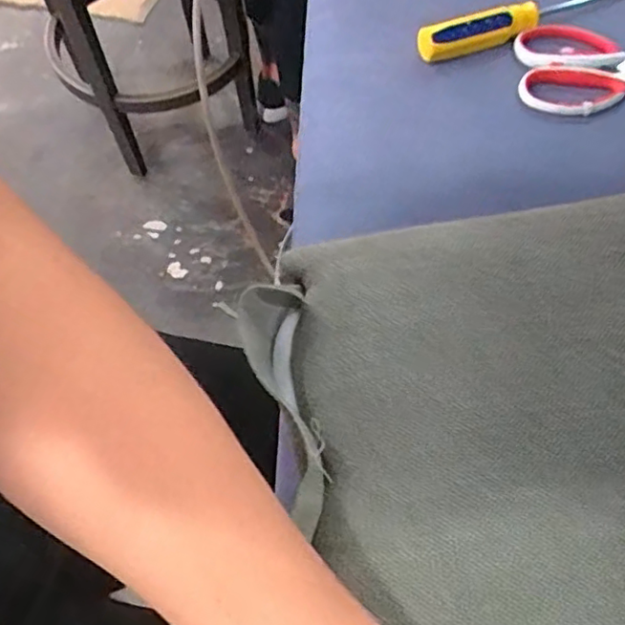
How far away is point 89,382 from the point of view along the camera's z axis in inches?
9.74

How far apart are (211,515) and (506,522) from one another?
148 millimetres

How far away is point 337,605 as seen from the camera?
0.259 metres

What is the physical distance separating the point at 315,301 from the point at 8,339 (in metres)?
0.170

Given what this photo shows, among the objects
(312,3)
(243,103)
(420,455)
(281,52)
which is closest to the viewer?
(420,455)

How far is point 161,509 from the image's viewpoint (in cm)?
24.1

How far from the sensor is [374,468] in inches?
12.54

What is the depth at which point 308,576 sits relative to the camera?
25.8 cm

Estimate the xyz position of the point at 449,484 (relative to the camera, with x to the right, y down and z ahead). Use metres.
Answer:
(0.071, 0.089, 0.307)

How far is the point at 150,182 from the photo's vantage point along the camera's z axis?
1673mm

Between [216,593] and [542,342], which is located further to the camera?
[542,342]

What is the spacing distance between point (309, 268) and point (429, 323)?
0.272 feet

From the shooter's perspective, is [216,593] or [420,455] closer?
[216,593]

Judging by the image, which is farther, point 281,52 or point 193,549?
point 281,52

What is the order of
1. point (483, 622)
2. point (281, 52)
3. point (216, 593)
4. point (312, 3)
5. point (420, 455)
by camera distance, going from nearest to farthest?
point (216, 593)
point (483, 622)
point (420, 455)
point (312, 3)
point (281, 52)

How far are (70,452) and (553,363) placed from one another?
240 mm

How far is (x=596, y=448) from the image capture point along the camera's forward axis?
0.303m

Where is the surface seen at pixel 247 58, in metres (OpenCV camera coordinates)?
(-0.156, -0.615, 1.538)

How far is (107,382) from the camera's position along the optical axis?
250mm

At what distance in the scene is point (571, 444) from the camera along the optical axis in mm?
306

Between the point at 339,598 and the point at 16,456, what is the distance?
0.147 metres

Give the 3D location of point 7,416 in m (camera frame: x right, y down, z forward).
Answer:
(-0.118, 0.041, 0.246)

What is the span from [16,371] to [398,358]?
0.608 feet
